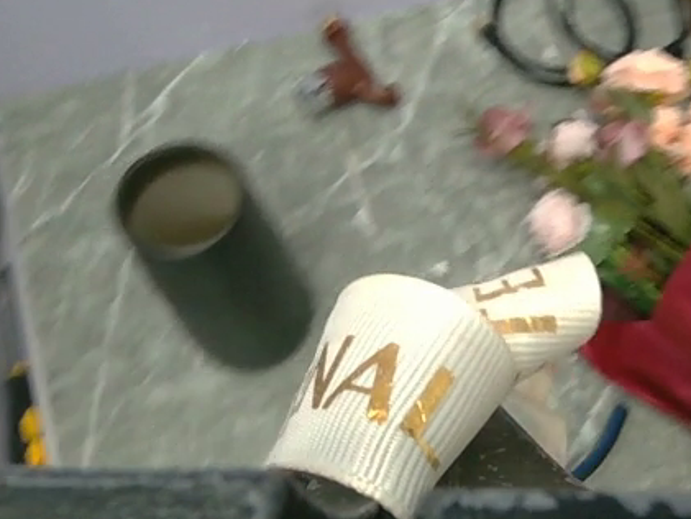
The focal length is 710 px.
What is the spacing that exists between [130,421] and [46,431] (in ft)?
0.210

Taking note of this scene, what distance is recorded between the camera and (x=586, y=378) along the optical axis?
0.563 m

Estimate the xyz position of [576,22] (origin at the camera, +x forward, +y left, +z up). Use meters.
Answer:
(0.689, -0.233, 0.240)

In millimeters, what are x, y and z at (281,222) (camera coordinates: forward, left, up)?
(631, 52, 32)

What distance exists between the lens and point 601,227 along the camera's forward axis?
0.561 m

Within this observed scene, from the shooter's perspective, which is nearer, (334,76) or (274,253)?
(274,253)

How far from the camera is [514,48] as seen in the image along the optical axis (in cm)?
68.1

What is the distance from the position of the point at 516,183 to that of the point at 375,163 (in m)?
0.129

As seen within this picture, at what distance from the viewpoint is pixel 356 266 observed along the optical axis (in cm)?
61.3

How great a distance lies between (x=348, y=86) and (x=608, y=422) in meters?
0.368

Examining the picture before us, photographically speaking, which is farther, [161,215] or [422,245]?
[422,245]

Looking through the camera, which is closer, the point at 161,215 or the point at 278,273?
the point at 161,215

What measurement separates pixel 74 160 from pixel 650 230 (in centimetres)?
49.8

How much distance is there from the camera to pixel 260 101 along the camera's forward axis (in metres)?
0.677

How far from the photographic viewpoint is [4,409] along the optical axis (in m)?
0.615

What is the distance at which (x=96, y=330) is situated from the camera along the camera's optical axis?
0.608m

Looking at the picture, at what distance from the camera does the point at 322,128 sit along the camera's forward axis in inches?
26.06
